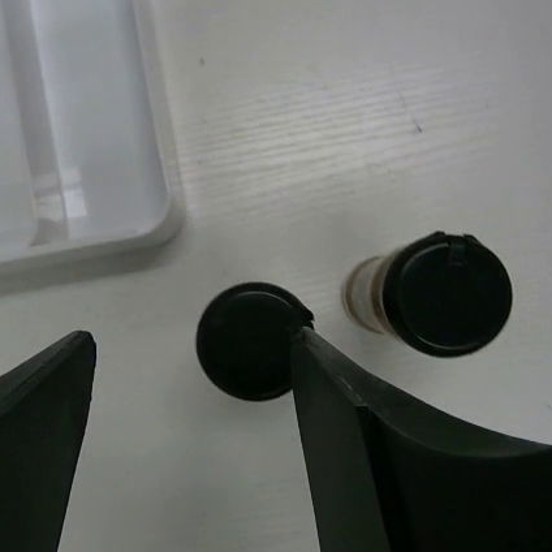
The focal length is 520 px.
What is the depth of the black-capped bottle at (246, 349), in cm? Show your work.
Actual size ≈ 3.9 cm
Edge pixels: (230, 394), (271, 284)
Size in the image = sqrt((271 - 230)^2 + (394 - 284)^2) = 117 px
Depth = focal length * actual size / size in the image = 520 * 3.9 / 117 = 17.3 cm
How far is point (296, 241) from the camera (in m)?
0.274
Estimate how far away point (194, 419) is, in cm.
27.5
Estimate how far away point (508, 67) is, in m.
0.267
